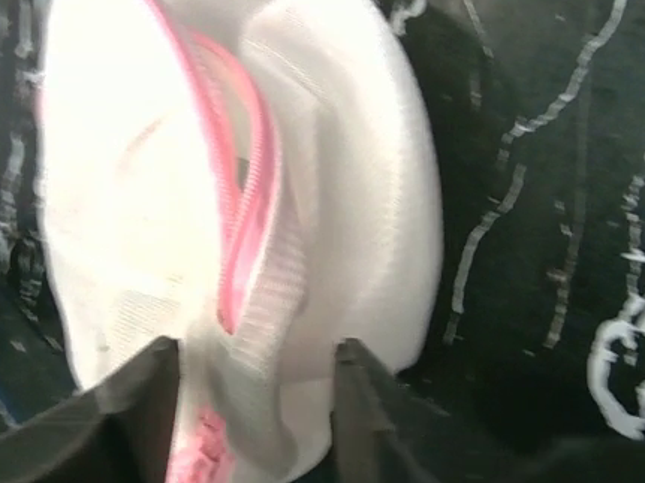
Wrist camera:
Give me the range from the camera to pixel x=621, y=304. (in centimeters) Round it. 16 cm
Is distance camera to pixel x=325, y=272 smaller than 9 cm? no
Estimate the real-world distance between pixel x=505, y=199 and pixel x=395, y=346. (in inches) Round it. 2 in
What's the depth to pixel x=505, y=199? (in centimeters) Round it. 18 cm
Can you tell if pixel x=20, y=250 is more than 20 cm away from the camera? yes
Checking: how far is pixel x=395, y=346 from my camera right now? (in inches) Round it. 6 in
